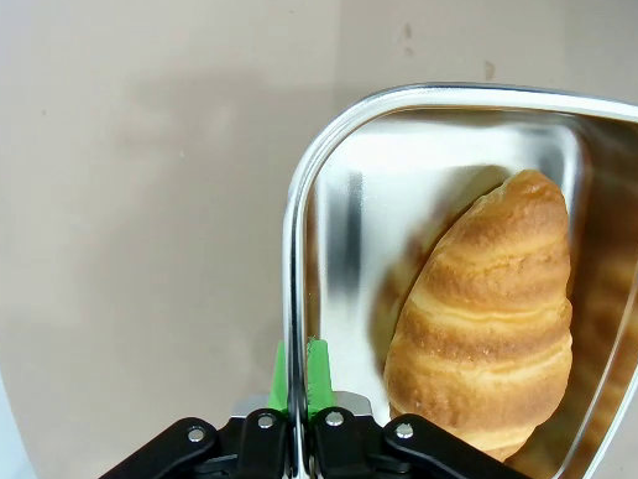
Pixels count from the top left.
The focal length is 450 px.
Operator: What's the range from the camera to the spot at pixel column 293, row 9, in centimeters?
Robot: 25.1 cm
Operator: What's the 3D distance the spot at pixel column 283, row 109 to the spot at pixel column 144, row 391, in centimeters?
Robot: 22.5 cm
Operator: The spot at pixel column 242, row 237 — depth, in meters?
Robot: 0.282 m
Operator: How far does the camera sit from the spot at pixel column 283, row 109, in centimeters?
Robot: 26.4 cm
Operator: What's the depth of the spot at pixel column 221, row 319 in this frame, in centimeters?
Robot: 29.4 cm
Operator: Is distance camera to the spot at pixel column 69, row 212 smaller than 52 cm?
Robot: yes
